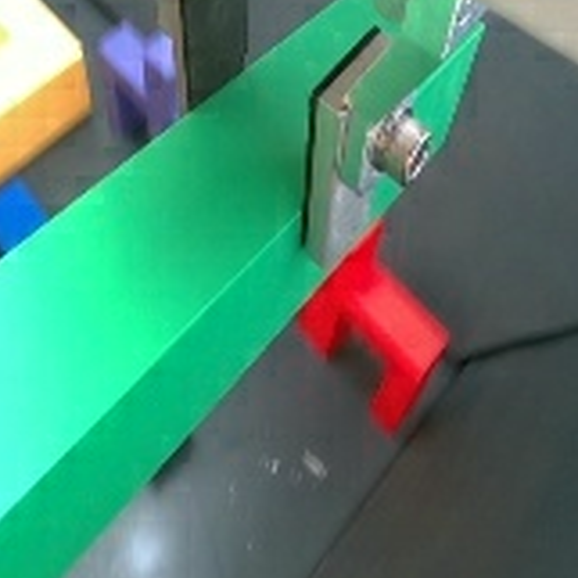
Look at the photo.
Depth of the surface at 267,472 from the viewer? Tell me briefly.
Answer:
The surface at 267,472 is at a depth of 384 mm.
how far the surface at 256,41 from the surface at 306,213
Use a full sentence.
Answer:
The vector from the surface at 256,41 to the surface at 306,213 has a length of 383 mm.
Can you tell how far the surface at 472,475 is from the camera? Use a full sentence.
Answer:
The surface at 472,475 has a depth from the camera of 351 mm.
